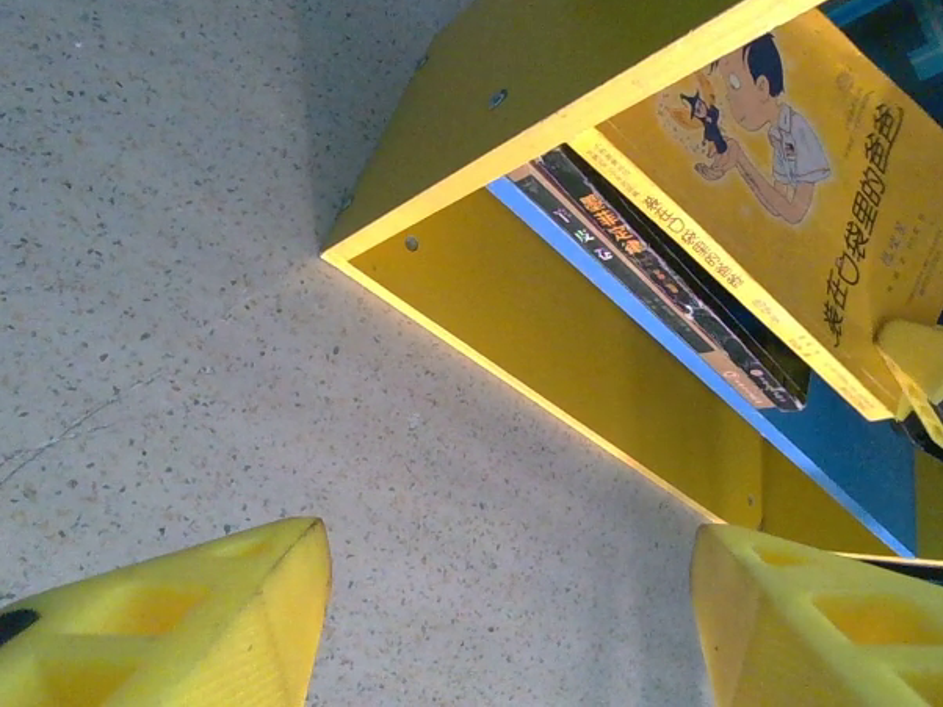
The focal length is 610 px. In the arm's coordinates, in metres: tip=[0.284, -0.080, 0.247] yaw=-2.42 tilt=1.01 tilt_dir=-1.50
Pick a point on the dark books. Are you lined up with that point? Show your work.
Dark books: at (658, 268)
Spot straight below the gripper: (130, 512)
Error right in the image: about 0.151 m
Error up in the image: about 0.105 m
Image right, in the arm's axes = (cos(yaw), sin(yaw)) = (cos(-2.42), sin(-2.42)) = (-0.751, -0.661)
Image up, in the arm's axes = (-sin(yaw), cos(yaw)) = (0.661, -0.751)
Move = error right * image right + error up * image up = 0.151 * (-0.751, -0.661) + 0.105 * (0.661, -0.751) = (-0.044, -0.179) m
Target = tip + move = (0.284, -0.080) + (-0.044, -0.179) = (0.240, -0.259) m
Length of the move = sqrt((-0.044)^2 + (-0.179)^2) = 0.184 m
Lined up (within 0.02 m)? 0.184 >= 0.02, so no
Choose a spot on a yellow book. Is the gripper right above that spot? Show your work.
Yellow book: at (799, 190)
Spot straight below the gripper: (130, 512)
Error right in the image: about 0.202 m
Error up in the image: about 0.145 m
Image right, in the arm's axes = (cos(yaw), sin(yaw)) = (cos(-2.42), sin(-2.42)) = (-0.751, -0.661)
Image up, in the arm's axes = (-sin(yaw), cos(yaw)) = (0.661, -0.751)
Move = error right * image right + error up * image up = 0.202 * (-0.751, -0.661) + 0.145 * (0.661, -0.751) = (-0.056, -0.242) m
Target = tip + move = (0.284, -0.080) + (-0.056, -0.242) = (0.228, -0.322) m
Length of the move = sqrt((-0.056)^2 + (-0.242)^2) = 0.248 m
Lined up (within 0.02 m)? 0.248 >= 0.02, so no
